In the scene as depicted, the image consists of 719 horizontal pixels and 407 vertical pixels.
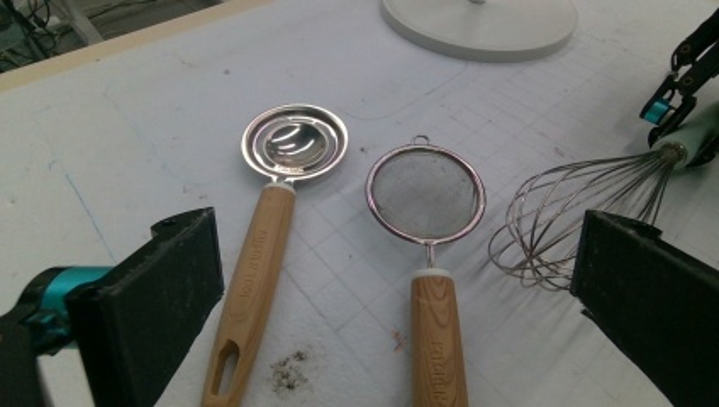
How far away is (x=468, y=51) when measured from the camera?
340 millimetres

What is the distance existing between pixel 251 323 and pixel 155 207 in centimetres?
11.3

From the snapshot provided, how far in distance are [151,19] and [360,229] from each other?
1833 millimetres

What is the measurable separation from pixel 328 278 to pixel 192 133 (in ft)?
0.529

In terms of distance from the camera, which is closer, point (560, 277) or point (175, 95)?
point (560, 277)

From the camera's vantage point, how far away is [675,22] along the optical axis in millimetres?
401

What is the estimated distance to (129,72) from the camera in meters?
0.324

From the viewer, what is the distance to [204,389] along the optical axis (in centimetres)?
15.8

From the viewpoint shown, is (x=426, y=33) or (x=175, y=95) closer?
(x=175, y=95)

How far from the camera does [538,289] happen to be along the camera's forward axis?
204mm

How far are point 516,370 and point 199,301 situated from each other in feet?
0.522

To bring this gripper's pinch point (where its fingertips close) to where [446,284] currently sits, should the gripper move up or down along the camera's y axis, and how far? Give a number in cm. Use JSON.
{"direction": "down", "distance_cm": 3.3}

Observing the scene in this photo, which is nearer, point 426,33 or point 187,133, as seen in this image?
point 187,133

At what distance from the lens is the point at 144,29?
375 mm

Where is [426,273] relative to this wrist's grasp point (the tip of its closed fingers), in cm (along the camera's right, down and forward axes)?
(2.3, 2.9, 6.9)

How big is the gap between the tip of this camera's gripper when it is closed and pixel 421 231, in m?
0.118

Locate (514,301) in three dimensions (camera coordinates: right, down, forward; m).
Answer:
(0.085, 0.054, 0.200)

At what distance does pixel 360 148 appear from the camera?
0.886 feet

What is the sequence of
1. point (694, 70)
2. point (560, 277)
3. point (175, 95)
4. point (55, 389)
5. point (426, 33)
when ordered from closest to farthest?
point (55, 389), point (560, 277), point (694, 70), point (175, 95), point (426, 33)

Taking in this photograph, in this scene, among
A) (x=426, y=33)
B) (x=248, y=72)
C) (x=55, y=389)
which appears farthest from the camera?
(x=426, y=33)

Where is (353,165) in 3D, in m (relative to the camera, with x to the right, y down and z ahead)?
(-0.003, -0.026, 0.259)

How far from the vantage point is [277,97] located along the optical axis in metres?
0.305

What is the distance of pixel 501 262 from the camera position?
0.214m

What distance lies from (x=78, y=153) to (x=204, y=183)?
0.332 feet

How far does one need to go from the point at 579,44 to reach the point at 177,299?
0.432 meters

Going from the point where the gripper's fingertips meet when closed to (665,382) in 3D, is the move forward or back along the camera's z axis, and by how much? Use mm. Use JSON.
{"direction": "back", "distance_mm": 44}

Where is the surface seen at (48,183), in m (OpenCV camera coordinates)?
(-0.207, -0.012, 0.244)
